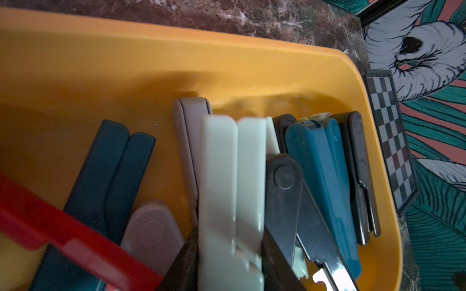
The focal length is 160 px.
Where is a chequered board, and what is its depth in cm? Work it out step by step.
Position in the image: (384, 101)
Edges: (377, 74), (407, 200)
Size in the image = √((407 - 377)² + (200 - 74)²) = 130 px
Real size ≈ 23.3 cm
Depth = focal length × real size / size in the image = 160 × 23.3 / 130 = 28.7 cm
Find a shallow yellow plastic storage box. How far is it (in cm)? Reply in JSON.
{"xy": [85, 70], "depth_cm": 8.4}
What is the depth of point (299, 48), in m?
0.14
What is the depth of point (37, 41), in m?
0.06
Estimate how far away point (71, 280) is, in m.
0.09
